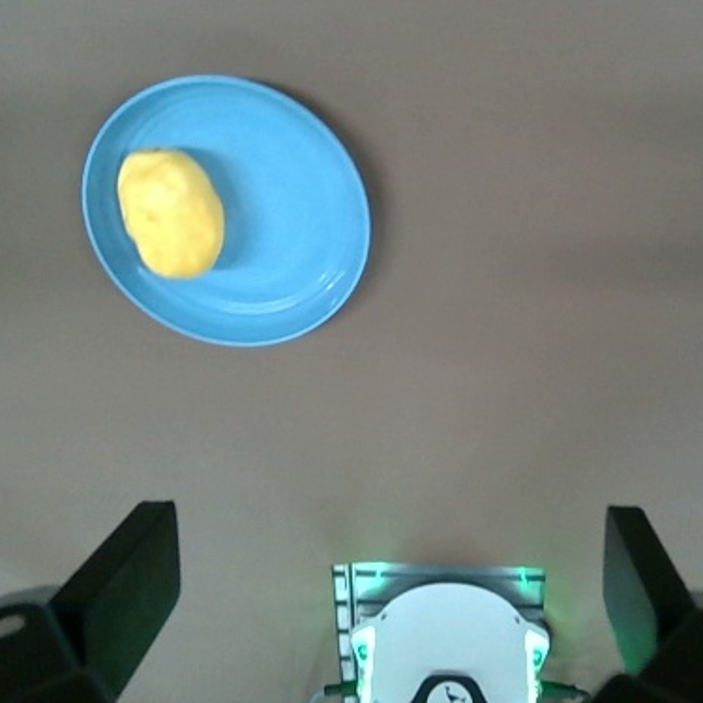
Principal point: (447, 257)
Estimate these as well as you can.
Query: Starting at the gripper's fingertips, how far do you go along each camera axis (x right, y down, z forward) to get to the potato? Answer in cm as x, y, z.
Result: -16.6, -8.7, 30.0
